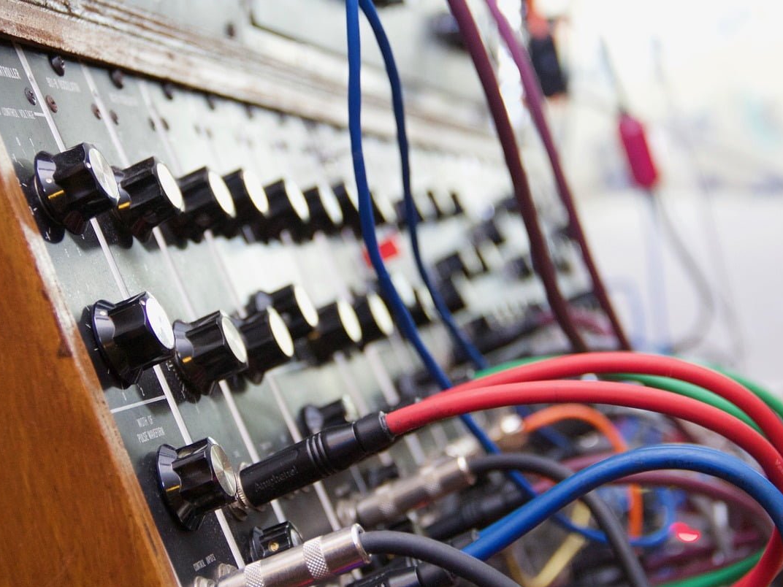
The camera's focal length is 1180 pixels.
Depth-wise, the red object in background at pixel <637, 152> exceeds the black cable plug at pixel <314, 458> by 60.4 cm.
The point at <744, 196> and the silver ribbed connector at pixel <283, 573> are 85.6 cm apart.
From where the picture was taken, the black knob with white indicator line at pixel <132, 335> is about 33.1 cm away.
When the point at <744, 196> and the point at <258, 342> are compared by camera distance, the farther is the point at <744, 196>.
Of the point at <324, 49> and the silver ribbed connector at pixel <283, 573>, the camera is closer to the silver ribbed connector at pixel <283, 573>.
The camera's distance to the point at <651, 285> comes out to 114.0 cm.
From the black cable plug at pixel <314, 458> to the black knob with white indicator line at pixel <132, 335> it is 6.7 cm.
